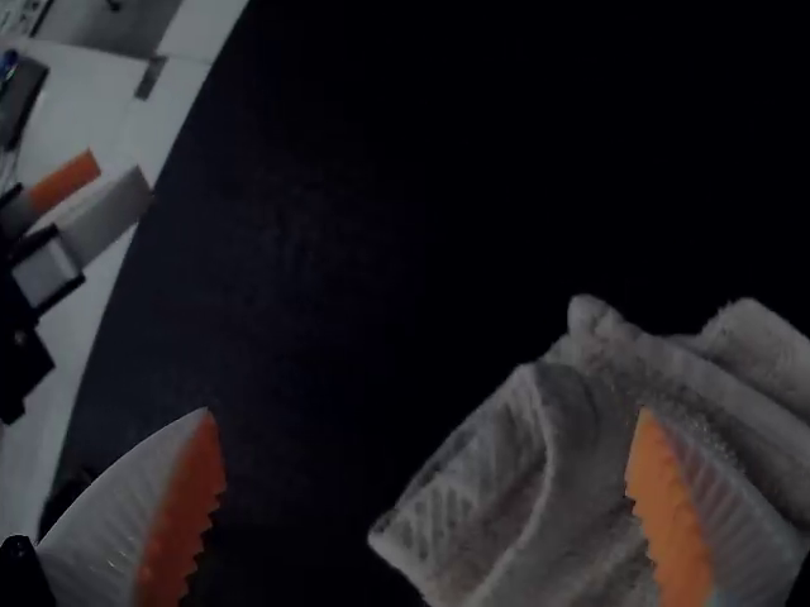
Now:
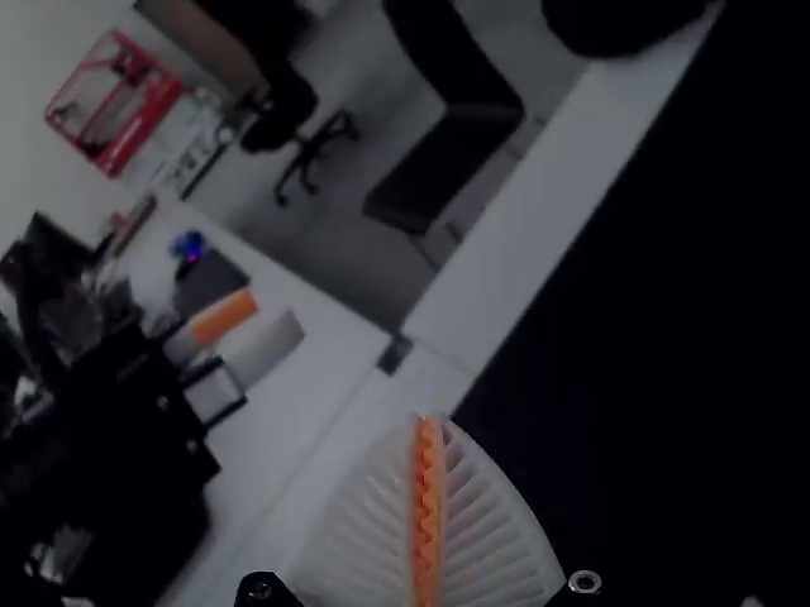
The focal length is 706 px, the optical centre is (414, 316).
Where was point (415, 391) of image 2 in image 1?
[165, 106]
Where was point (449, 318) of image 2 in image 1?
[197, 19]
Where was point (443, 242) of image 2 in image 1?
out of view
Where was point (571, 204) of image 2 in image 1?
out of view
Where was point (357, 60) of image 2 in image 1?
out of view
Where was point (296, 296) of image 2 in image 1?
[79, 65]
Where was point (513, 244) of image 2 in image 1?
out of view
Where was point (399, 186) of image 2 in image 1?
out of view
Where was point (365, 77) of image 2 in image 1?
out of view
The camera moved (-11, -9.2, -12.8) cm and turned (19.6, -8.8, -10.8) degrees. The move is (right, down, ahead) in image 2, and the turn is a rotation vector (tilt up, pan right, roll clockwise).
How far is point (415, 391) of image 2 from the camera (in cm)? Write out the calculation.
Match in image 1: (165, 106)
Lens distortion: too large to triangulate
Estimated depth ≈ 74.0 cm
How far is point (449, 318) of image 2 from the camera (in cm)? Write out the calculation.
Match in image 1: (197, 19)
Lens distortion: too large to triangulate
Estimated depth ≈ 77.4 cm
